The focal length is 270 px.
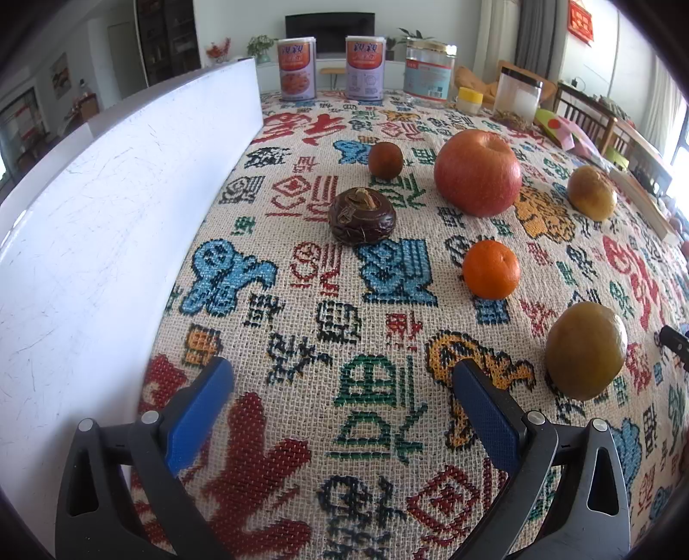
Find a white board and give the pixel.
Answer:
(99, 206)

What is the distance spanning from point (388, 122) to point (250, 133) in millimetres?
174

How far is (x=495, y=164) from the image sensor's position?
140mm

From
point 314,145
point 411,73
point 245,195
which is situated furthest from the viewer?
point 411,73

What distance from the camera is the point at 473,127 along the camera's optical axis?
316mm

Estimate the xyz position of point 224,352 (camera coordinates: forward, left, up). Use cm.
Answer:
(11.7, 5.6, -3.2)

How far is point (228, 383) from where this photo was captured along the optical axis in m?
0.102

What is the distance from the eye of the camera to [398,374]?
112mm

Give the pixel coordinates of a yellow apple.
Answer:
(591, 198)

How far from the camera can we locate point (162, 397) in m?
0.101

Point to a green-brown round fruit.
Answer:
(585, 356)

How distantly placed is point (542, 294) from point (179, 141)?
251 millimetres

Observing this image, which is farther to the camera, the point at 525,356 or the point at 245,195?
the point at 245,195

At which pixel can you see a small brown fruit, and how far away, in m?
[385,160], 0.188 m

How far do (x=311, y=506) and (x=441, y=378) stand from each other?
3.12 inches

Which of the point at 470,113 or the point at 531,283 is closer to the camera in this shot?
the point at 531,283

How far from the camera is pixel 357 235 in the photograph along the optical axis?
0.477ft

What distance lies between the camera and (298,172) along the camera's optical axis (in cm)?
21.3

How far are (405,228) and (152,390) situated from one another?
17.8 cm

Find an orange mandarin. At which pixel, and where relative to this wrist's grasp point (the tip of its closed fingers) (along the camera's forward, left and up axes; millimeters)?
[491, 269], offset (-10, -77, 43)

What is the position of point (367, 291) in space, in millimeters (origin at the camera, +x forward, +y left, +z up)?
(139, -14, -3)

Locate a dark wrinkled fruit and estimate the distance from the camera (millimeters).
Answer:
(361,216), 143 millimeters

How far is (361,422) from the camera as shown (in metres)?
0.100
